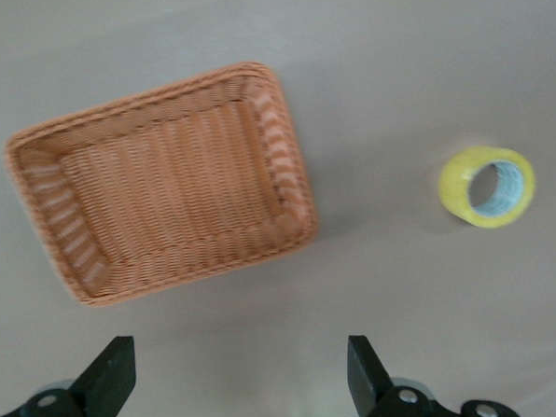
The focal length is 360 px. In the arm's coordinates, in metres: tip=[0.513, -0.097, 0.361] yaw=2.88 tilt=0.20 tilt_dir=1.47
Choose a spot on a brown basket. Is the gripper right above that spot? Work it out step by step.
Brown basket: at (172, 185)
Going straight down, the gripper lands at: (248, 182)
Error right in the picture: about -0.106 m
Error up in the picture: about -0.002 m
Picture right, in the arm's axes = (cos(yaw), sin(yaw)) = (cos(2.88), sin(2.88)) = (-0.966, 0.259)
Picture up, in the arm's axes = (-sin(yaw), cos(yaw)) = (-0.259, -0.966)
Move = error right * picture right + error up * picture up = -0.106 * (-0.966, 0.259) + (-0.002) * (-0.259, -0.966) = (0.103, -0.026) m
Target = tip + move = (0.513, -0.097) + (0.103, -0.026) = (0.616, -0.123) m
Length of the move = sqrt(0.103^2 + (-0.026)^2) = 0.106 m
Lined up (within 0.02 m)? 0.106 >= 0.02, so no
